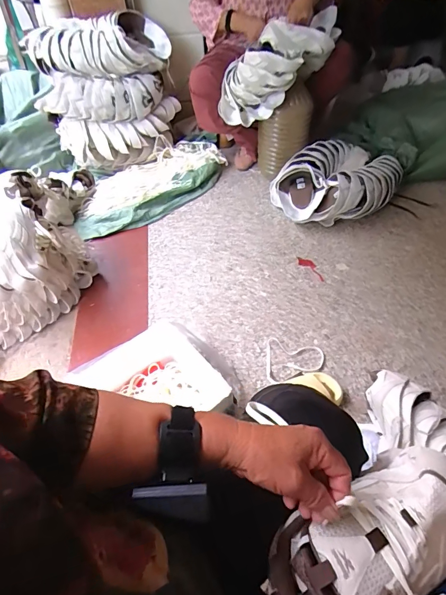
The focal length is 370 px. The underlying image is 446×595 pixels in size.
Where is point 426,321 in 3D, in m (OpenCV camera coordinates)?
(0.570, 0.068, 1.036)

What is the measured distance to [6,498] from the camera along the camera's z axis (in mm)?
196

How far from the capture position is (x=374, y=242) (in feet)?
4.118

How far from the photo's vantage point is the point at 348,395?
911mm

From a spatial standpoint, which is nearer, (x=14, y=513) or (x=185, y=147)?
(x=14, y=513)

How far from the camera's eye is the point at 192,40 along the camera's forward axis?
1395mm

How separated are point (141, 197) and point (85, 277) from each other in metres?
0.488

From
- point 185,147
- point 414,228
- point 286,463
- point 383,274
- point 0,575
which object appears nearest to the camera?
point 0,575

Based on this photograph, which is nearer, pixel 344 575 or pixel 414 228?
pixel 344 575

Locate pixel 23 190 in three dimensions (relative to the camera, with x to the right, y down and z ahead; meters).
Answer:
(-0.537, -0.287, 0.992)

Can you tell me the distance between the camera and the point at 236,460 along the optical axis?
32.8cm

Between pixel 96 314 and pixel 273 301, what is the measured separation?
0.547 meters

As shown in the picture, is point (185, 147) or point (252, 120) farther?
point (185, 147)

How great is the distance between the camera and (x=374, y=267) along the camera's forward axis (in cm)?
118.7

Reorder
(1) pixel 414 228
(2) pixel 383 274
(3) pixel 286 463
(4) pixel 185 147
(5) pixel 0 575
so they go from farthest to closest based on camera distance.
(4) pixel 185 147, (1) pixel 414 228, (2) pixel 383 274, (3) pixel 286 463, (5) pixel 0 575

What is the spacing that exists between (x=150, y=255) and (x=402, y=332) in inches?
32.60

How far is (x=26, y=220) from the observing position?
93.5 centimetres

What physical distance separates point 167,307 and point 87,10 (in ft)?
5.566

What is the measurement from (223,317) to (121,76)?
1018 millimetres

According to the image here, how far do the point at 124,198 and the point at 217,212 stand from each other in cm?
41.0

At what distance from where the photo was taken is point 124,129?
1501mm

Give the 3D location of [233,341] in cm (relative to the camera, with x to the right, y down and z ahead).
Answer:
(3.0, 12.3, 103.6)

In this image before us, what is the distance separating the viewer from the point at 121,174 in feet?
5.183
